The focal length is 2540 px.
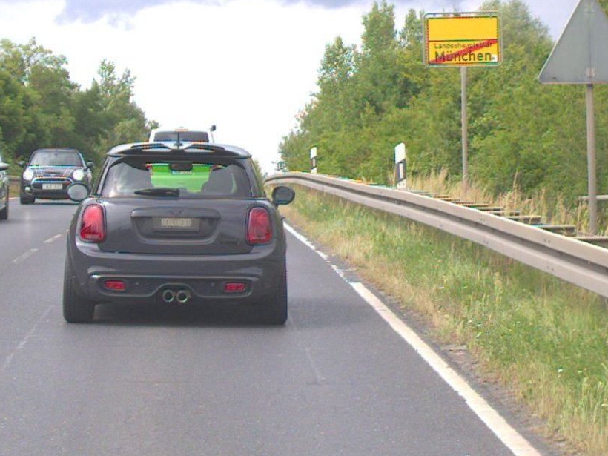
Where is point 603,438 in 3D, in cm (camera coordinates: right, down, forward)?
(143, 100, 1224)

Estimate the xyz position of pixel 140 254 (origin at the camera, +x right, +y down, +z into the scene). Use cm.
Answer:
(-121, 20, 1880)

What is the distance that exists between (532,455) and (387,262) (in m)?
15.4

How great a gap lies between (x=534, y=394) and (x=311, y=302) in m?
7.66

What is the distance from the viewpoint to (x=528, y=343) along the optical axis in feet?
52.5

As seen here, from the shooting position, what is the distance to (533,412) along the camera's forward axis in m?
13.9

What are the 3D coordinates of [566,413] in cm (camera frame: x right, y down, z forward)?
(138, 97, 1345)

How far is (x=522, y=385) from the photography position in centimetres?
1500

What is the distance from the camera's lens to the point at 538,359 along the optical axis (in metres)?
15.7

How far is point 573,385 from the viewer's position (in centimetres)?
1414

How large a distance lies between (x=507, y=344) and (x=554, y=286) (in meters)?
4.05

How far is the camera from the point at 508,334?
17192 millimetres

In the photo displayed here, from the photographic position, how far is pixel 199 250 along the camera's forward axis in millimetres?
18825

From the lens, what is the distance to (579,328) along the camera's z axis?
55.0 ft

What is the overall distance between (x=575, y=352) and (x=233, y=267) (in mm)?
3905

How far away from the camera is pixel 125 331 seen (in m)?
19.3
